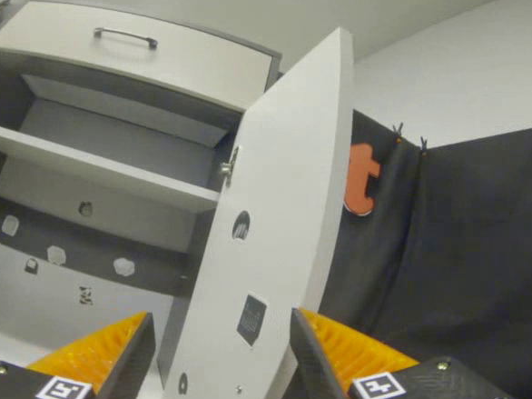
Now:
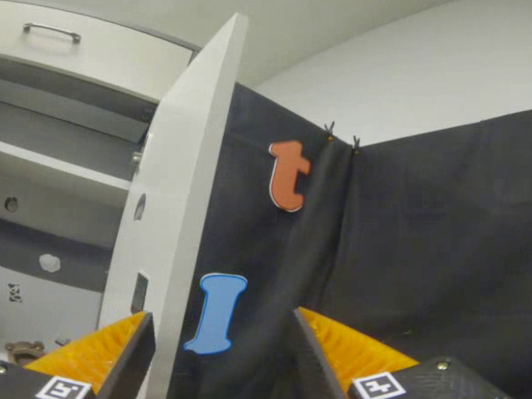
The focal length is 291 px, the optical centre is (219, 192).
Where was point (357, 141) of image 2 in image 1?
[424, 142]
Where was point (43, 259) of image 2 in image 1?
[117, 263]
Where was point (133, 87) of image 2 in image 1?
[213, 94]
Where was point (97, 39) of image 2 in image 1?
[172, 44]
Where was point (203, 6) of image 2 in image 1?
[260, 4]
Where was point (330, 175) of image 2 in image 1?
[400, 179]
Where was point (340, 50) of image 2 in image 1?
[400, 46]
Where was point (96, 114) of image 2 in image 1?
[174, 120]
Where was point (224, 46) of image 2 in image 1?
[337, 64]
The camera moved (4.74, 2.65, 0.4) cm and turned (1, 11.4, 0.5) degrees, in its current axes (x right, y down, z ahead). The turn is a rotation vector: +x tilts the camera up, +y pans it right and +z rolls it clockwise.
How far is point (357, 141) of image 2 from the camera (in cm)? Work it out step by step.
Match in image 1: (424, 142)
Lens distortion: too large to triangulate
Depth ≈ 116.7 cm
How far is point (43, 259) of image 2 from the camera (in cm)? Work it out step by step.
Match in image 1: (117, 263)
Lens distortion: too large to triangulate
Depth ≈ 55.9 cm
